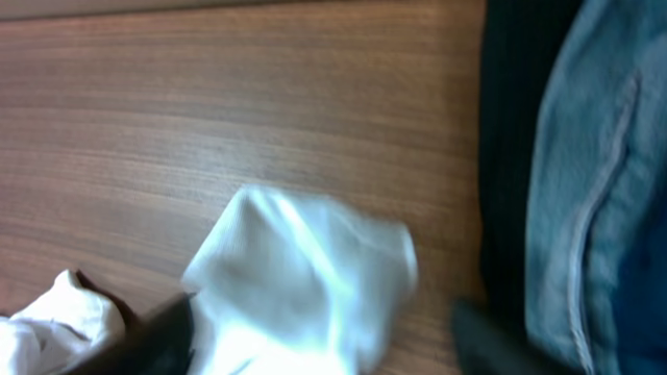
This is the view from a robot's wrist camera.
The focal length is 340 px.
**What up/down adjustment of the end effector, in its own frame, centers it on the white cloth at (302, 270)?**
The gripper's vertical error to the white cloth at (302, 270), expressed in its own frame, is 8.3 cm down.

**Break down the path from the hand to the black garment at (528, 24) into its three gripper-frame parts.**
Looks like 10.4 cm right, 7.6 cm up and 12.4 cm forward.

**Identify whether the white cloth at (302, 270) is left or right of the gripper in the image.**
That's left.

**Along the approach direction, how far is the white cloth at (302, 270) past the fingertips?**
Approximately 12.2 cm.

